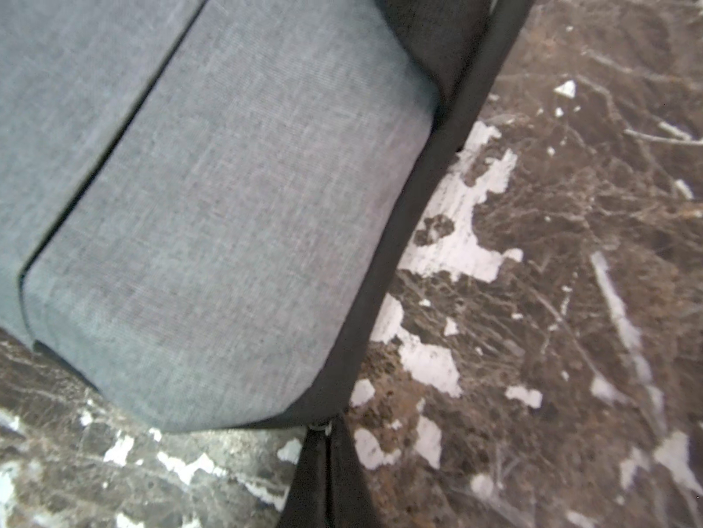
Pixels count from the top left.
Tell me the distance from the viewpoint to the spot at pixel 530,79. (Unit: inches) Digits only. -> 4.6
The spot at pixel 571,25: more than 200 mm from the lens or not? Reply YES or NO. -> NO
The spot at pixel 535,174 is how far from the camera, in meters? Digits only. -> 0.113
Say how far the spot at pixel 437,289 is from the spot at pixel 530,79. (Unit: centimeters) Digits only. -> 8.2
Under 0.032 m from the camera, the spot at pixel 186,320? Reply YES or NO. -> NO
